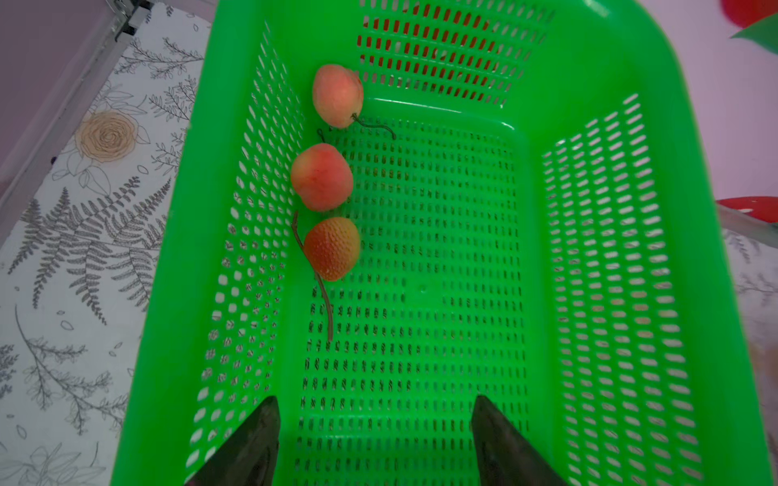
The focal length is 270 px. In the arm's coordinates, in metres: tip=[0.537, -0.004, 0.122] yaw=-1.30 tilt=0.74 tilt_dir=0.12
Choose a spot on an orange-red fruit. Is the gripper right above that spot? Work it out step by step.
Orange-red fruit: at (330, 248)
Where the gripper would land: (354, 371)
Gap right in the image ≈ -0.018 m
Gap up in the image ≈ 0.073 m
Image right, in the arm's axes = (cos(yaw), sin(yaw)) = (cos(-1.30), sin(-1.30)) = (0.267, -0.964)
Image up, in the arm's axes = (-sin(yaw), cos(yaw)) = (0.964, 0.267)
Move = gap right * image right + gap up * image up = -0.018 * (0.267, -0.964) + 0.073 * (0.964, 0.267) = (0.066, 0.037) m
New position = tip + move = (0.537, -0.004) + (0.066, 0.037) = (0.603, 0.033) m
Length of the move = sqrt(0.066^2 + 0.037^2) = 0.076 m
Lined up (within 0.02 m)? 0.076 >= 0.02, so no
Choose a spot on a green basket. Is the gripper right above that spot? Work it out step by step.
Green basket: at (539, 287)
Where the gripper would land: (354, 371)
Gap right in the image ≈ 0.150 m
Gap up in the image ≈ 0.057 m
Image right, in the arm's axes = (cos(yaw), sin(yaw)) = (cos(-1.30), sin(-1.30)) = (0.267, -0.964)
Image up, in the arm's axes = (-sin(yaw), cos(yaw)) = (0.964, 0.267)
Move = gap right * image right + gap up * image up = 0.150 * (0.267, -0.964) + 0.057 * (0.964, 0.267) = (0.095, -0.129) m
New position = tip + move = (0.537, -0.004) + (0.095, -0.129) = (0.632, -0.133) m
Length of the move = sqrt(0.095^2 + (-0.129)^2) = 0.160 m
Lined up (within 0.02 m)? 0.160 >= 0.02, so no
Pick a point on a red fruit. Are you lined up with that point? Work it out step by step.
Red fruit: at (338, 93)
Where the gripper would land: (354, 371)
Gap right in the image ≈ -0.016 m
Gap up in the image ≈ 0.180 m
Image right, in the arm's axes = (cos(yaw), sin(yaw)) = (cos(-1.30), sin(-1.30)) = (0.267, -0.964)
Image up, in the arm's axes = (-sin(yaw), cos(yaw)) = (0.964, 0.267)
Move = gap right * image right + gap up * image up = -0.016 * (0.267, -0.964) + 0.180 * (0.964, 0.267) = (0.169, 0.063) m
New position = tip + move = (0.537, -0.004) + (0.169, 0.063) = (0.706, 0.059) m
Length of the move = sqrt(0.169^2 + 0.063^2) = 0.180 m
Lined up (within 0.02 m)? 0.180 >= 0.02, so no
